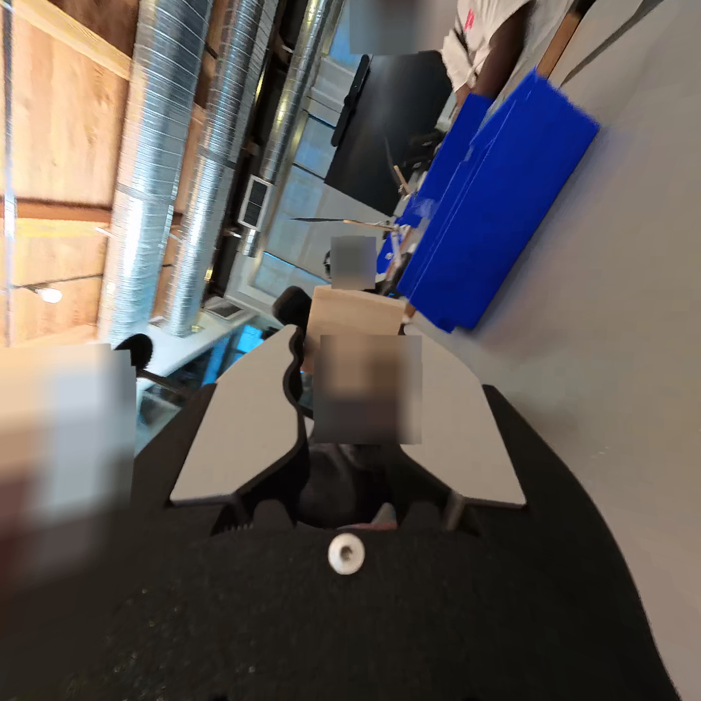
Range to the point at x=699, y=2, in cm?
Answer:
Depth: 27 cm.
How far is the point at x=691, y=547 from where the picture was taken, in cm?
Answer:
About 12 cm.
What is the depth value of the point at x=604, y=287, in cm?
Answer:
Approximately 23 cm.
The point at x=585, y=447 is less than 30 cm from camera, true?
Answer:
yes
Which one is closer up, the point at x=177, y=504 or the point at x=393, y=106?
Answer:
That would be the point at x=177, y=504.
